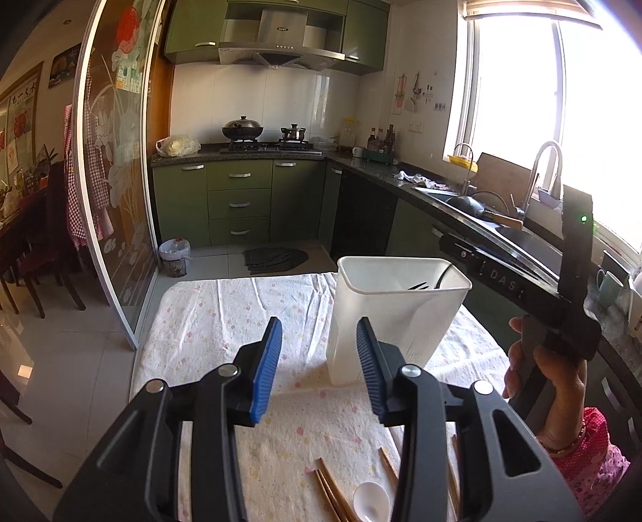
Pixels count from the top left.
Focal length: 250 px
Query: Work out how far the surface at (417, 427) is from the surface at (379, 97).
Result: 91.3in
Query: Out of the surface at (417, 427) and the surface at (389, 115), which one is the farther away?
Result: The surface at (389, 115)
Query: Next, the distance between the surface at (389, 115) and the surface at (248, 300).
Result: 78.1in
